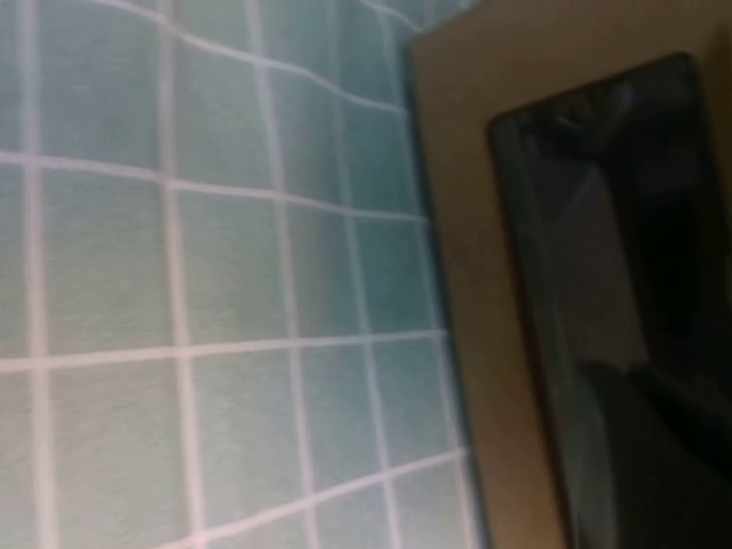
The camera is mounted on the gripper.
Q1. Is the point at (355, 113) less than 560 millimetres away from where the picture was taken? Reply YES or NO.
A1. YES.

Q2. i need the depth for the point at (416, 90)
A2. Maybe 311 millimetres.

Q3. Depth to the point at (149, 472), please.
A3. It's roughly 182 millimetres from the lens.

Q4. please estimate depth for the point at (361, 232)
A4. It's roughly 283 millimetres from the lens.

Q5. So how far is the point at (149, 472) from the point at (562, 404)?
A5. Approximately 151 millimetres.

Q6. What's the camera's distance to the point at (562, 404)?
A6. 257 millimetres.

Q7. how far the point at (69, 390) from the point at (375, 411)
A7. Looks like 122 millimetres.

